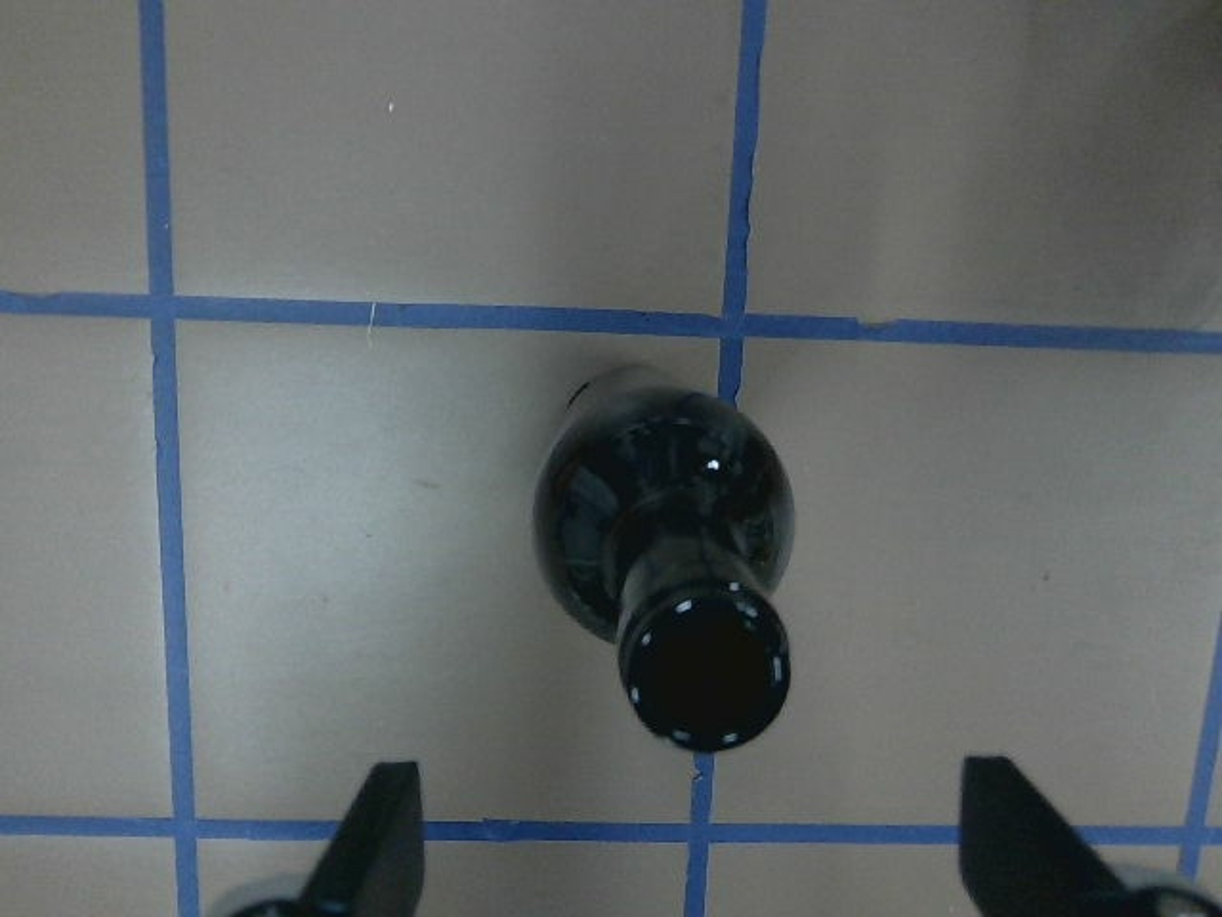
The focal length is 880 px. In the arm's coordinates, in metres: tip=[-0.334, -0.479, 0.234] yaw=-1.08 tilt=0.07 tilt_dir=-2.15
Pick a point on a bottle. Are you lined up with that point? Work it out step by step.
Bottle: pixel (663, 501)
Where the gripper would land: (627, 505)
Error right in the picture ≈ 0.001 m
Error up in the picture ≈ 0.040 m
Picture right, in the arm's axes = (cos(yaw), sin(yaw)) = (cos(-1.08), sin(-1.08)) = (0.471, -0.882)
Picture up, in the arm's axes = (-sin(yaw), cos(yaw)) = (0.882, 0.471)
Move = error right × picture right + error up × picture up = 0.001 × (0.471, -0.882) + 0.040 × (0.882, 0.471) = (0.036, 0.018) m
New position = tip + move = (-0.334, -0.479) + (0.036, 0.018) = (-0.298, -0.461) m
Length of the move = √(0.036² + 0.018²) = 0.040 m
Lined up (within 0.02 m)? 0.040 ≥ 0.02, so no
